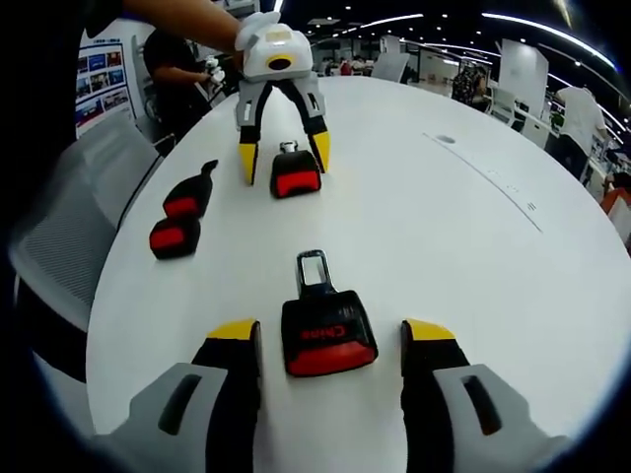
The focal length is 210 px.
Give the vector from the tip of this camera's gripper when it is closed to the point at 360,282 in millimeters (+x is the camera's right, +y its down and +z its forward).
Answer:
(24, -24, 21)

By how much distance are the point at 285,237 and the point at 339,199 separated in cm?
7.1

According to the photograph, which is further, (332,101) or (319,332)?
(332,101)

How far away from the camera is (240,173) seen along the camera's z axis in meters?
0.27

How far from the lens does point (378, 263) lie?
15.6cm

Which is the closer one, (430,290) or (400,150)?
(430,290)

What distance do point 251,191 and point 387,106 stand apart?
500 mm

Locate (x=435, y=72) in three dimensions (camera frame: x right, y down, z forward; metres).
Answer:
(3.043, -4.232, 3.745)

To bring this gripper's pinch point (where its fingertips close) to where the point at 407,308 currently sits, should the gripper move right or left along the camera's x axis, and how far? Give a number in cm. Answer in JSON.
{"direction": "right", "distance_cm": 5.5}

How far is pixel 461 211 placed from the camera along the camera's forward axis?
0.19 m

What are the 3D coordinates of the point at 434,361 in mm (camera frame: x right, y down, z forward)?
(44, 52, 61)

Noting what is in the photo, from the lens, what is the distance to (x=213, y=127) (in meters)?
0.50

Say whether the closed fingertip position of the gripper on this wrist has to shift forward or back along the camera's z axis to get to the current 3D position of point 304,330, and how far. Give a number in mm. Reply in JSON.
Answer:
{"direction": "back", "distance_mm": 30}

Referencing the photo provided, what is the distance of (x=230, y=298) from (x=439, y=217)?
0.20m

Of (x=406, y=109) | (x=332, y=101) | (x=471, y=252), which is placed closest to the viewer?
(x=471, y=252)

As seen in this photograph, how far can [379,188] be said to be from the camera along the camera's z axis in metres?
0.22

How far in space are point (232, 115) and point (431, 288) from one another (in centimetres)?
71.9

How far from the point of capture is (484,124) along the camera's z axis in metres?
0.48

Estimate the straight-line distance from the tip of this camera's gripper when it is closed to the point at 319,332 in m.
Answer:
0.03

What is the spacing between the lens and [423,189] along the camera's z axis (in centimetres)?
22.0

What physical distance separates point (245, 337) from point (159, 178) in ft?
1.28

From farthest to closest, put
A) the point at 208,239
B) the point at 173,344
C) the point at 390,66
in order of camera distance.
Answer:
the point at 390,66 > the point at 208,239 > the point at 173,344

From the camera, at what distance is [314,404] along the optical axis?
89mm

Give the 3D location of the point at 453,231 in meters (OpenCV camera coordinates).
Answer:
(0.127, 0.001, 0.173)

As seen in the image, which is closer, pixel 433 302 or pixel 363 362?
pixel 363 362

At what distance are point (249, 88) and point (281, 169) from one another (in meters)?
0.11

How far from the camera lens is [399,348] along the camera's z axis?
4.33 inches
